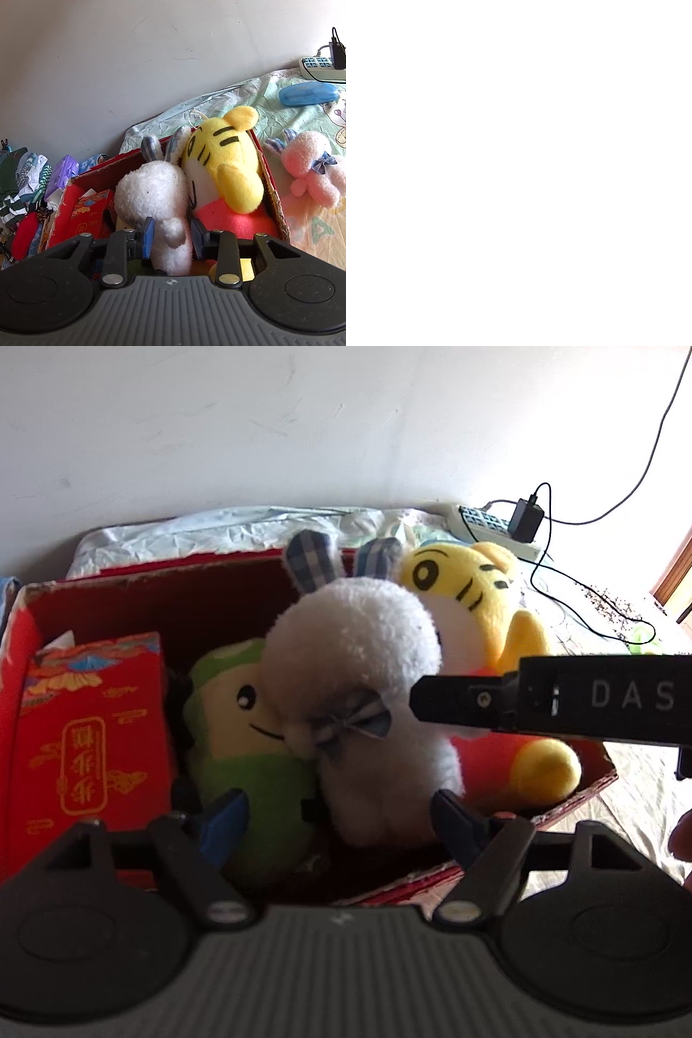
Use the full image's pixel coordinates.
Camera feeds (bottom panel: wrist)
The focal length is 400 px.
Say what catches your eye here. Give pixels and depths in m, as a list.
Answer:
- white fluffy plush rabbit (361,687): 0.155 m

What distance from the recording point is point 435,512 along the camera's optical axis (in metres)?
0.65

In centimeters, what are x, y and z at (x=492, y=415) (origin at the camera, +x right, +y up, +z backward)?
(24.4, 46.3, -50.8)

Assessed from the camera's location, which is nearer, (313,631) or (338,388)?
(313,631)

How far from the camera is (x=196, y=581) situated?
8.37 inches

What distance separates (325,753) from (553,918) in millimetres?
135

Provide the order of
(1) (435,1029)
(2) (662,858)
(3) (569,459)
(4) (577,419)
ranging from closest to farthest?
1. (1) (435,1029)
2. (2) (662,858)
3. (4) (577,419)
4. (3) (569,459)

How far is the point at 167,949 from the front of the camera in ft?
0.14

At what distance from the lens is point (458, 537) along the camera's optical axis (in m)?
0.59

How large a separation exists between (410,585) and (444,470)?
1.646ft

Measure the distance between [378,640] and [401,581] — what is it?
7.6 centimetres

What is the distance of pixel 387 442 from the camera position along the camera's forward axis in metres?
0.51

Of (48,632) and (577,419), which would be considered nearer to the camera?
(48,632)

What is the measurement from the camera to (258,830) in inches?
6.52

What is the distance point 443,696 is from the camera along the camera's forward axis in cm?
13.8

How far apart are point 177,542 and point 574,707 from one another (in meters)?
0.48

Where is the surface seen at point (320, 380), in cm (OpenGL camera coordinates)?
(-3.4, 41.5, -40.5)

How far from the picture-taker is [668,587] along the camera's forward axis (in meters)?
1.09
